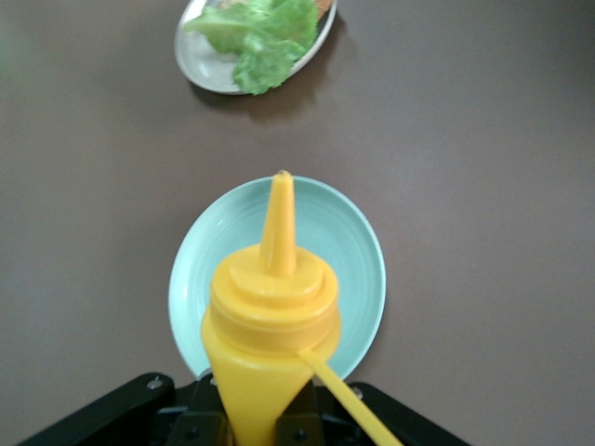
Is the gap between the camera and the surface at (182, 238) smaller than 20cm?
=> Nope.
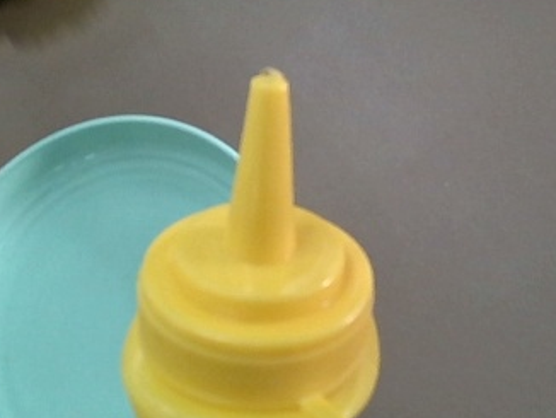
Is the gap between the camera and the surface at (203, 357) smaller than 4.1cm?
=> Nope.
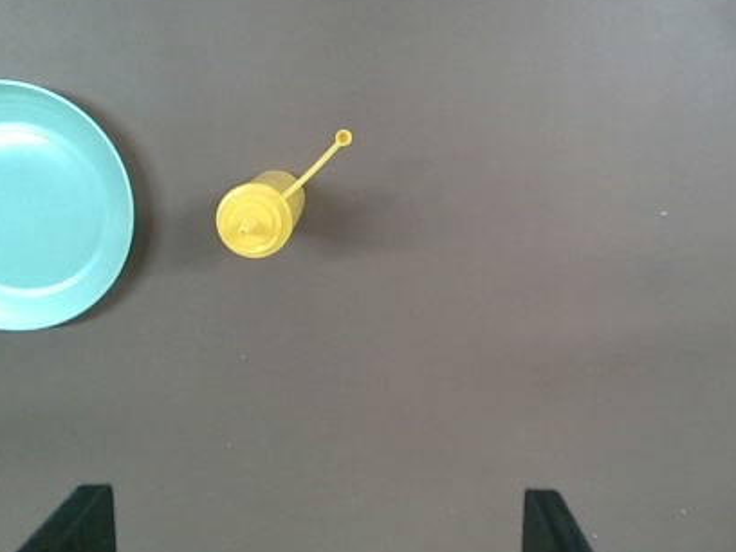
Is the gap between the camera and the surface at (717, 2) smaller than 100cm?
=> Yep.
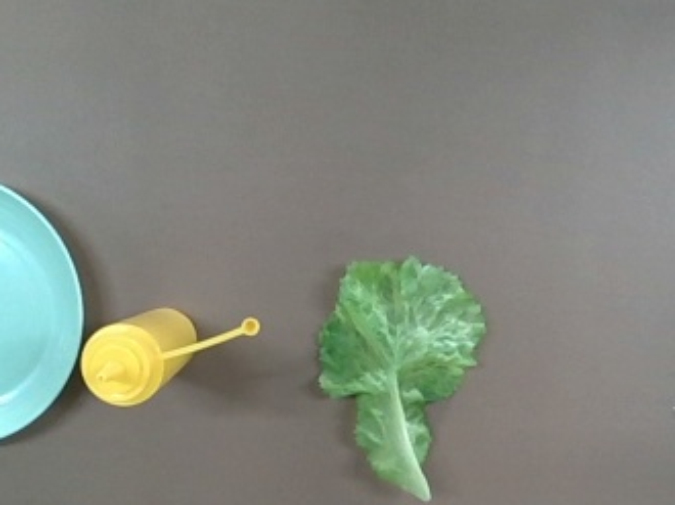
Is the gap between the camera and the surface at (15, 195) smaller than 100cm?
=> Yep.
